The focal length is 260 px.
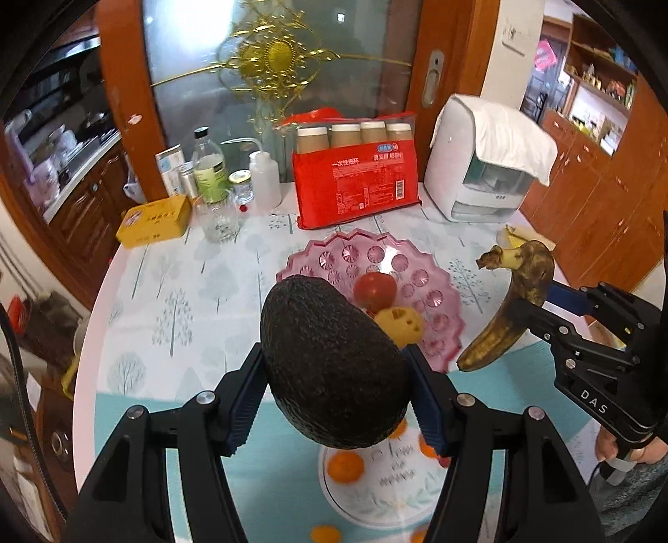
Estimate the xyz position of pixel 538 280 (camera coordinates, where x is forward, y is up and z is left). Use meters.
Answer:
(0.120, 0.002, -0.127)

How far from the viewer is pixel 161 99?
381 millimetres

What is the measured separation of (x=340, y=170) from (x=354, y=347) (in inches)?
16.71

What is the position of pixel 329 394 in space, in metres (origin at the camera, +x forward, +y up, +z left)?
(0.081, -0.037, 0.001)

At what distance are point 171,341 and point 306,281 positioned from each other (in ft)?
1.223

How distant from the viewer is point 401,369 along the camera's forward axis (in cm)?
9.4

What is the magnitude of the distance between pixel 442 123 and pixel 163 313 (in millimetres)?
694

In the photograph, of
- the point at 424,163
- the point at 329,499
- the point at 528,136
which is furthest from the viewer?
the point at 424,163

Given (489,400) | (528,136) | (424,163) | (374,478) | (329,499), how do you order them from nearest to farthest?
(329,499) → (374,478) → (489,400) → (528,136) → (424,163)

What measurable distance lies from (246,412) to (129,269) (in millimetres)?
563

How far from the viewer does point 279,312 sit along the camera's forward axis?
10.1 cm

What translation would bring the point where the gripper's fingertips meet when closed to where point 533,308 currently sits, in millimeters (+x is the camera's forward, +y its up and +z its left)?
(4, 17, -137)

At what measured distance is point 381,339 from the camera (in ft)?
0.321

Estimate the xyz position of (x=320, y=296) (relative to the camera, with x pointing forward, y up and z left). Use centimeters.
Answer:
(10.5, -0.6, 0.5)

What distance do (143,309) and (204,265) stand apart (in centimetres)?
15.3

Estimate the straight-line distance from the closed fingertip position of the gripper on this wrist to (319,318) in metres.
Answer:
0.041

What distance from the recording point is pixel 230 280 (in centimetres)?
44.0

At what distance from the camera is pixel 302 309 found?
0.099 metres

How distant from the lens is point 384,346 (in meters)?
0.095

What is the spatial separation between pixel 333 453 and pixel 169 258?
0.478 m

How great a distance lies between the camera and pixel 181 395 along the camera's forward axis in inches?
12.36

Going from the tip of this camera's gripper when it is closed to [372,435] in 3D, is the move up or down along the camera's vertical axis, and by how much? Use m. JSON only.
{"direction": "down", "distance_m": 0.022}

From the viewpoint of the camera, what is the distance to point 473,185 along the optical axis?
1.526ft

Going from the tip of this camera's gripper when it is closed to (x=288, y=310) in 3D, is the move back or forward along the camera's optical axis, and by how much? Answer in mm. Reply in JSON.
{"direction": "back", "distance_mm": 31}

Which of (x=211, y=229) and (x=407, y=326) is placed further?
(x=211, y=229)

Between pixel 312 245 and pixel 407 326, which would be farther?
pixel 312 245

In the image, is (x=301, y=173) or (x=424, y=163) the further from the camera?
(x=424, y=163)
